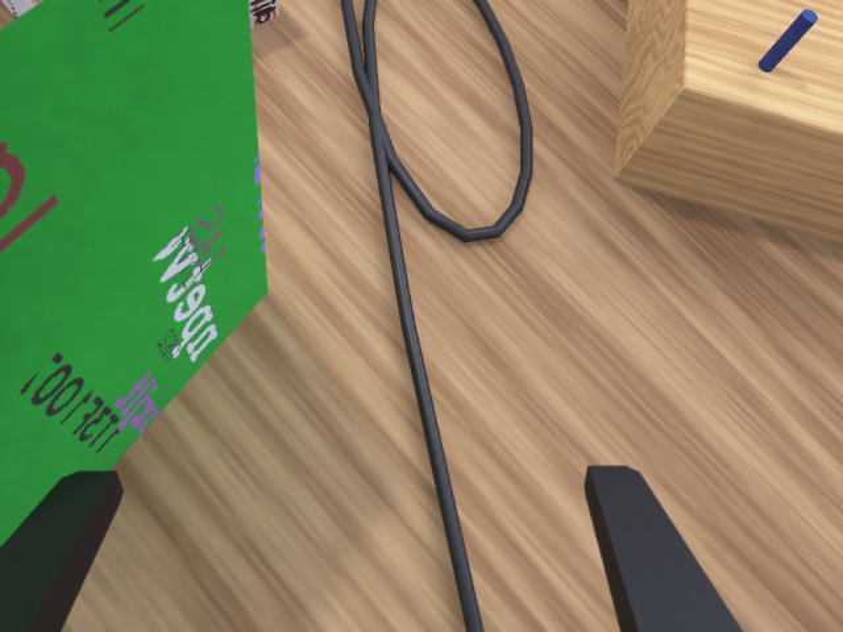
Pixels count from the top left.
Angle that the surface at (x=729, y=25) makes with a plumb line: 90°
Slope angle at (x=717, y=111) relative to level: 90°
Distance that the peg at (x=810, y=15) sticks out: 1.8 cm
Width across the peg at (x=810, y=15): 0.4 cm
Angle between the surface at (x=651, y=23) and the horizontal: 90°
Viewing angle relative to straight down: 26°
